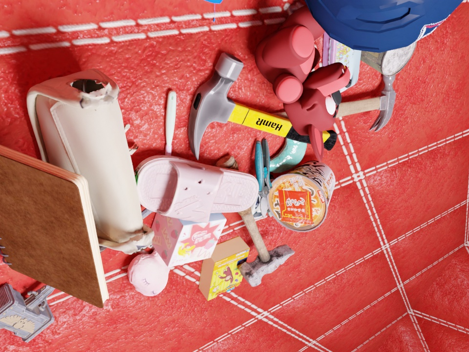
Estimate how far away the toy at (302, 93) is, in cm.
68.4
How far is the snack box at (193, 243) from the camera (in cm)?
78.6
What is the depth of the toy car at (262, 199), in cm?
91.6
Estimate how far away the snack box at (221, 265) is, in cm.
97.8
